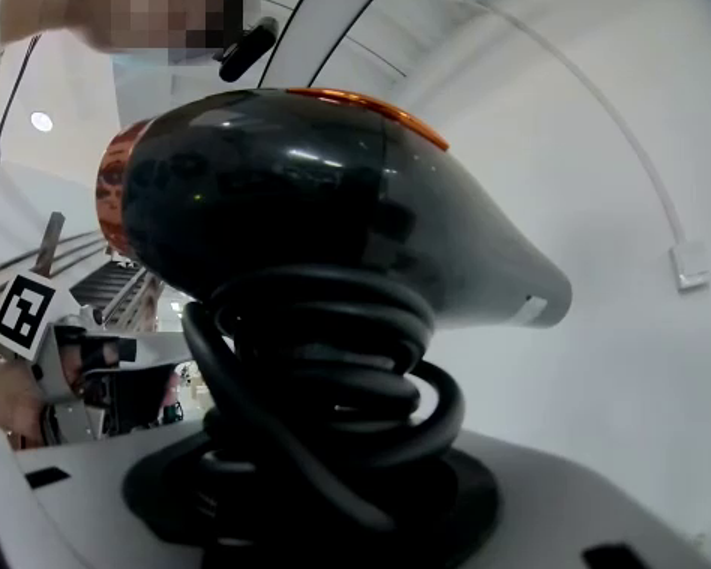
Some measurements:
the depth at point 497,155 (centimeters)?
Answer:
69.4 centimeters
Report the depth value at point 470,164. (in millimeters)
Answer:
782 millimeters
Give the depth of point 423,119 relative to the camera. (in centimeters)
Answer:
97.7 centimeters
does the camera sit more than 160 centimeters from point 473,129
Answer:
no
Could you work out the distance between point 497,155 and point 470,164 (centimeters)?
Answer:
10.9 centimeters
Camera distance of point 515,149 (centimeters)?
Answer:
63.9 centimeters
